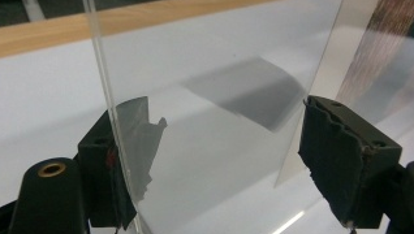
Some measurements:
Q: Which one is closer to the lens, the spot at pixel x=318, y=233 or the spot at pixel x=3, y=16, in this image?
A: spot at pixel x=318, y=233
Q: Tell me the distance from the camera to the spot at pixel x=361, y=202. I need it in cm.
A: 7.6
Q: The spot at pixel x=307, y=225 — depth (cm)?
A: 19.5
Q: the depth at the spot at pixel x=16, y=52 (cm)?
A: 29.4
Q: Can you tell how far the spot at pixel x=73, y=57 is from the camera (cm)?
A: 27.5
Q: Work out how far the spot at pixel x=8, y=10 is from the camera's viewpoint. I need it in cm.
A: 141.1
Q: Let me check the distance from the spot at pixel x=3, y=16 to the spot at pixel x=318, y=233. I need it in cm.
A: 172.7
